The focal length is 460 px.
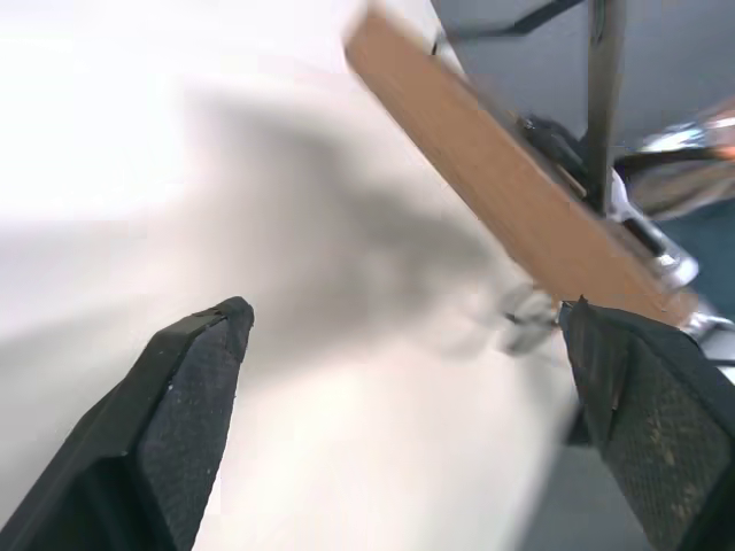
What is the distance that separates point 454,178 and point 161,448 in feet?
0.448

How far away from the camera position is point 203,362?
77 millimetres

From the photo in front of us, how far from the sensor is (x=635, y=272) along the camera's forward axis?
0.136 meters

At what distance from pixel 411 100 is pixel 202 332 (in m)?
0.132

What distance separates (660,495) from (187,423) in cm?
7.2

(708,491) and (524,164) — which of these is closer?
(708,491)

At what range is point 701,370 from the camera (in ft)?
0.213

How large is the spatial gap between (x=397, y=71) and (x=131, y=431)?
0.162 meters

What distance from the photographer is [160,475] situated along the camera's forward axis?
61mm

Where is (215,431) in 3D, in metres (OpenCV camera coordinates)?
(-0.028, 0.028, 0.082)

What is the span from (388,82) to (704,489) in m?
0.164

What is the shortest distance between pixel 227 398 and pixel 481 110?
131 mm

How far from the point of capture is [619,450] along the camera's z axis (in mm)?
77

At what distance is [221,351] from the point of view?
0.282ft

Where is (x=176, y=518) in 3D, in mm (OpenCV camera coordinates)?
(-28, 36, 66)

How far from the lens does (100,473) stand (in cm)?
5.6

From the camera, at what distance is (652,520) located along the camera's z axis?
0.068 metres

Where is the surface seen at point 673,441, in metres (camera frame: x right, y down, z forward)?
(0.044, 0.024, 0.064)

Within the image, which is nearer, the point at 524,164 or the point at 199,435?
the point at 199,435

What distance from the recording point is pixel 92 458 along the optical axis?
0.181ft
